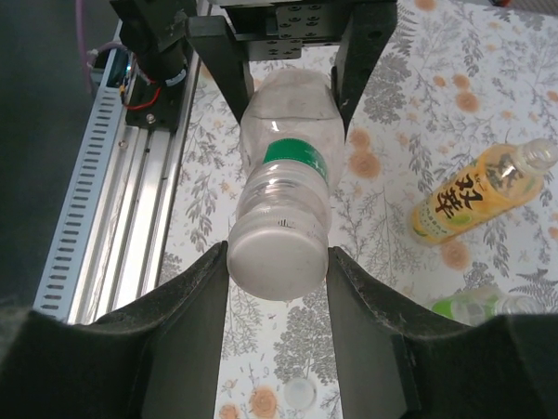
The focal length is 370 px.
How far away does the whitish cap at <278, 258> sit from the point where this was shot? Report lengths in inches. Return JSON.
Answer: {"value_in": 5.3}
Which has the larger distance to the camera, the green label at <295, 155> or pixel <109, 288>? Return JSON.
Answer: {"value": "pixel <109, 288>"}
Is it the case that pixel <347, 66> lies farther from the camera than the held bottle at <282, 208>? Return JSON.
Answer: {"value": true}
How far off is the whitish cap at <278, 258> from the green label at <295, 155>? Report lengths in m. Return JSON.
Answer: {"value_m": 0.057}
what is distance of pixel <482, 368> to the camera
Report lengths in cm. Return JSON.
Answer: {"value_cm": 4.1}
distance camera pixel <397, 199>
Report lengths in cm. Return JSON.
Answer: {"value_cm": 50.9}
